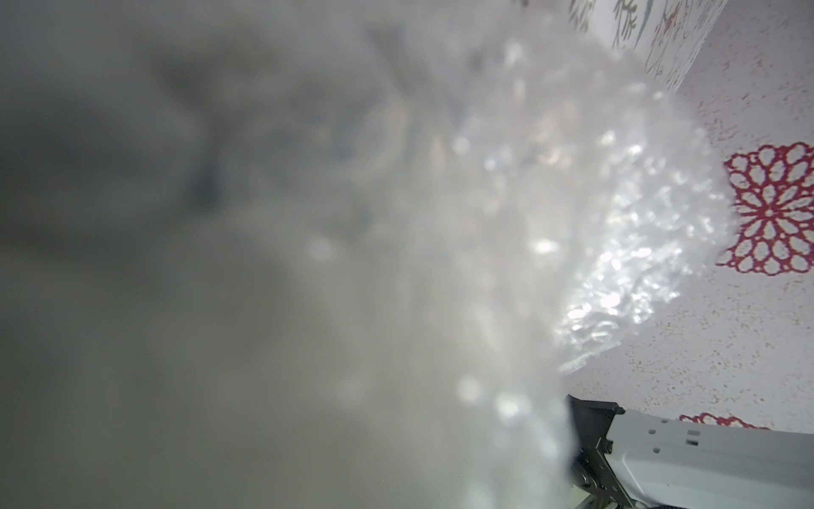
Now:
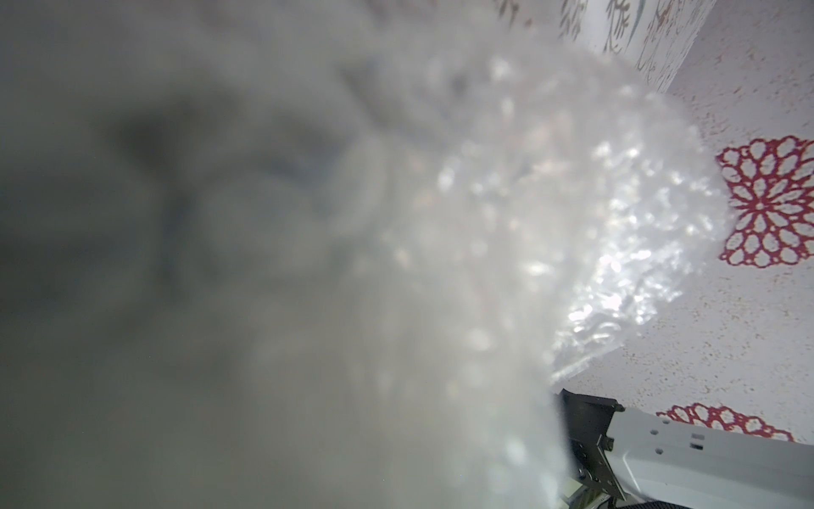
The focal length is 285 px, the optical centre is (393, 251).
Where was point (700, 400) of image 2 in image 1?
[709, 410]
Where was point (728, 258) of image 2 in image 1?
[736, 265]
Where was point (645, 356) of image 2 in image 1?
[652, 363]
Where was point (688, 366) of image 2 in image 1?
[696, 375]
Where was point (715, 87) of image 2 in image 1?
[723, 93]
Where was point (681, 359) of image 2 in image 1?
[689, 368]
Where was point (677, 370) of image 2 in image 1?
[685, 379]
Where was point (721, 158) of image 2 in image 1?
[729, 164]
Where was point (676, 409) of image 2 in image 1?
[683, 418]
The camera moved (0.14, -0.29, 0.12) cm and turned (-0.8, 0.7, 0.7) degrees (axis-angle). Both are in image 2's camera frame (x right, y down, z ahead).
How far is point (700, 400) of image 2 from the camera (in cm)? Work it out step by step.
In image 1: (709, 410)
Lens distortion: small, but non-square pixels can throw off triangulation
Estimated depth ≈ 50.9 cm
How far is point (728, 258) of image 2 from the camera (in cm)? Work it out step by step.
In image 1: (736, 265)
Lens distortion: small
Corrected for the turn = (736, 265) rotated by (0.8, -0.7, -0.7) degrees = (728, 257)
Shift in y = 257 - 258 = -1 px, too small to triangulate
Estimated depth ≈ 45.4 cm
